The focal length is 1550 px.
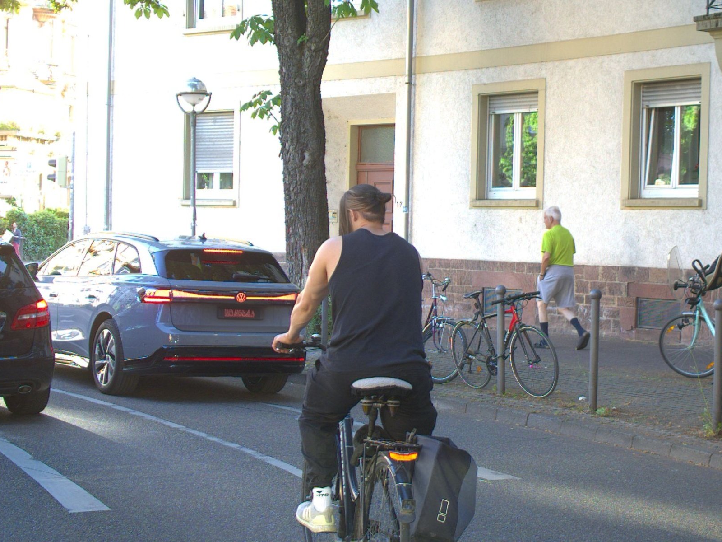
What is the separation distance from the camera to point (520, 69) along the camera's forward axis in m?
22.2

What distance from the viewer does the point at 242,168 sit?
27.0 meters

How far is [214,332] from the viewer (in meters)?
14.0

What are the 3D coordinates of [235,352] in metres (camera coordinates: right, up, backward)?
(-1.14, -0.74, -14.07)

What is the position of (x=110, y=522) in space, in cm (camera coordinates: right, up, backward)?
(-134, -133, -830)

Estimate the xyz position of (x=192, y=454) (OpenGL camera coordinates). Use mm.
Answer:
(-1178, -1266, -10791)

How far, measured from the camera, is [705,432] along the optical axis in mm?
12081

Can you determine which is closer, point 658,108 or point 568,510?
point 568,510

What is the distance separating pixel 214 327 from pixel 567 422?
3365 millimetres

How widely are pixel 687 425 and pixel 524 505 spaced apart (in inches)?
154

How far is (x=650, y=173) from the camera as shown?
66.6 feet

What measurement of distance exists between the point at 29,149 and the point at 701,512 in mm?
60531

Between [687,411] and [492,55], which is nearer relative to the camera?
[687,411]

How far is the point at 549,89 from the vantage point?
21.7m

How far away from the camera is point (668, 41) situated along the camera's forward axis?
19.9 m

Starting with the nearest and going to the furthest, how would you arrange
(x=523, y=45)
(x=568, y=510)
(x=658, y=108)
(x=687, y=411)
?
(x=568, y=510) < (x=687, y=411) < (x=658, y=108) < (x=523, y=45)

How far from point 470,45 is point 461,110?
965mm

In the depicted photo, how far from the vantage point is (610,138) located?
2082cm

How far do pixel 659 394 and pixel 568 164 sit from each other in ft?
24.2

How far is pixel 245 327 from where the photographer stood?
14139 mm

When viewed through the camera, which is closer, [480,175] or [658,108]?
[658,108]

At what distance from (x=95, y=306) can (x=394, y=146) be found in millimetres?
11774

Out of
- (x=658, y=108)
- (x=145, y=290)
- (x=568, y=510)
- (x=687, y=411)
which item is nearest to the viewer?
(x=568, y=510)
